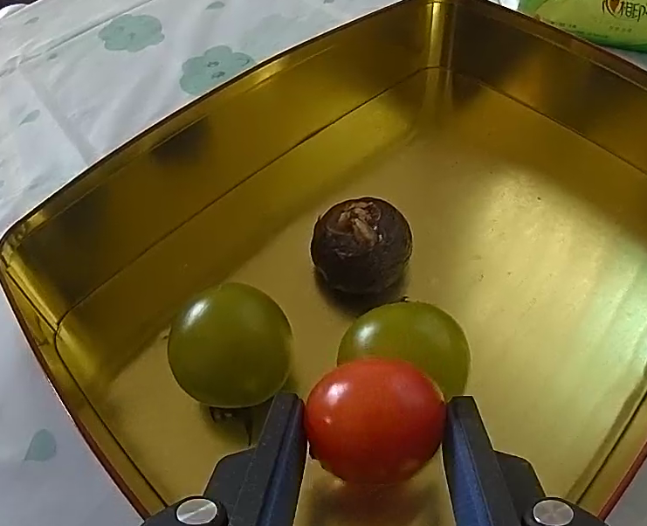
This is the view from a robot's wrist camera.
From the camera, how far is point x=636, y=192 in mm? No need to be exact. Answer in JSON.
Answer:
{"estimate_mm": 209}
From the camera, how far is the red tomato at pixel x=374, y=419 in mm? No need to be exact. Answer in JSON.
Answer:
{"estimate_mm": 104}
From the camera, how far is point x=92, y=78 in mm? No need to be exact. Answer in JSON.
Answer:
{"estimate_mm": 300}
